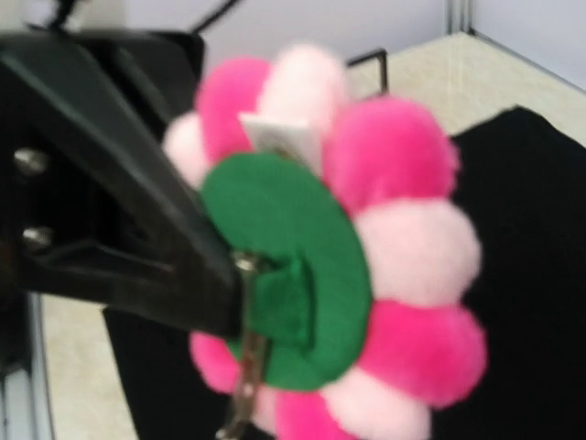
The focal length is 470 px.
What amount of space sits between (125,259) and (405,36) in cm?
75.1

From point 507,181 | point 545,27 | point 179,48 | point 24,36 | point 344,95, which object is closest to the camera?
point 344,95

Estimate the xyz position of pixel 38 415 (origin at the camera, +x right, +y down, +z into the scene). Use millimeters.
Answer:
(-214, 167, 355)

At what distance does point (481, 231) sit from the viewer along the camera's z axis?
0.416m

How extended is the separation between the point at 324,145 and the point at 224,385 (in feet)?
0.161

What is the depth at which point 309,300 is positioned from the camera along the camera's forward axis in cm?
6.7

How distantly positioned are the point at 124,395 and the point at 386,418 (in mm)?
350

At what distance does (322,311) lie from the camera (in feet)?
0.219

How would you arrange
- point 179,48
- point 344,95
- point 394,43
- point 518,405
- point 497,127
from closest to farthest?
point 344,95 < point 179,48 < point 518,405 < point 497,127 < point 394,43

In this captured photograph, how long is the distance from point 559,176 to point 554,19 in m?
0.286

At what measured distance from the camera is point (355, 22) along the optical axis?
686mm

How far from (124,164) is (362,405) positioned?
2.17 inches

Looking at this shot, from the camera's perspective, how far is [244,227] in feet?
0.242

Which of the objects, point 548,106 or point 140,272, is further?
point 548,106

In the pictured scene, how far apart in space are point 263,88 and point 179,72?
0.156 ft

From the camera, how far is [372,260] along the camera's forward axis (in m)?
0.061

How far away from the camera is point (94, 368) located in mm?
382

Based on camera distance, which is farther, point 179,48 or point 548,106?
point 548,106

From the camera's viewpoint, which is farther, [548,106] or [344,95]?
[548,106]

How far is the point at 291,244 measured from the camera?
0.068m

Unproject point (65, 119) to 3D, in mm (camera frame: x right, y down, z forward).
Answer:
(-41, -18, 80)

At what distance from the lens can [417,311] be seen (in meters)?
0.059

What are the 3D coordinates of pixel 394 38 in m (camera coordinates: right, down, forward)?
(0.175, -0.301, 0.733)
